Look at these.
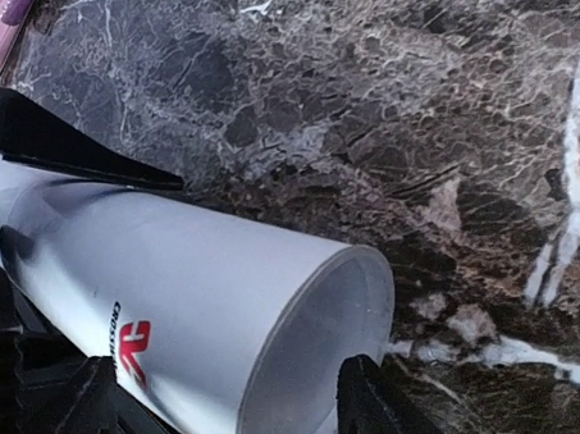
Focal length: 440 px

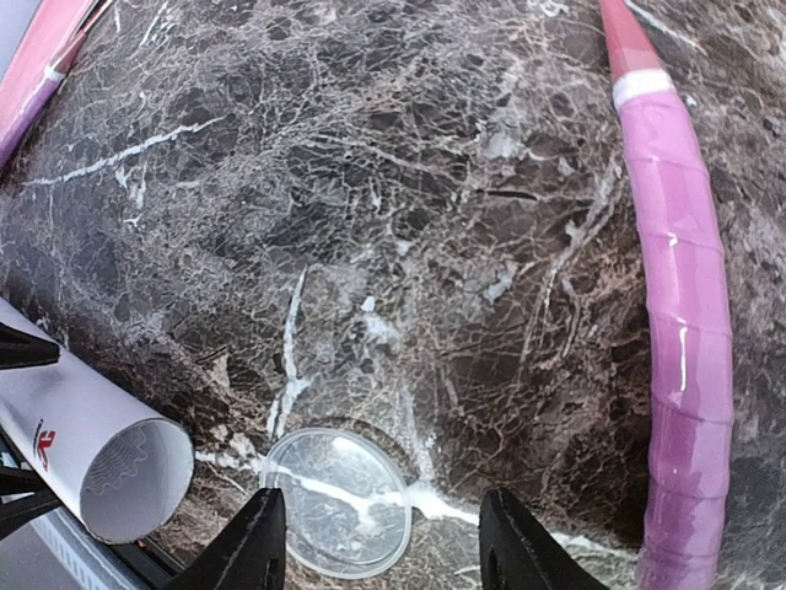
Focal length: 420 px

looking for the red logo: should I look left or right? left
